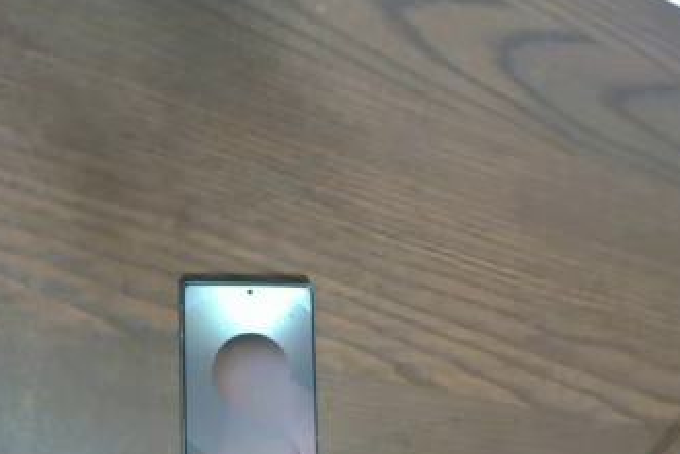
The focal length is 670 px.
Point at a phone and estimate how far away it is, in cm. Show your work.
Location: (245, 315)
Opposite edges: (184, 431), (318, 428)
Span in pixels = √((318 − 184)² + (431 − 428)²) = 134 px
True span ≈ 7.8 cm
Depth = focal length × true span ÷ span in pixels = 670 × 7.8 ÷ 134 = 39.0 cm
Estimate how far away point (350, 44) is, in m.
0.429
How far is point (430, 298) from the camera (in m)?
0.433
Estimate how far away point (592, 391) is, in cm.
47.7
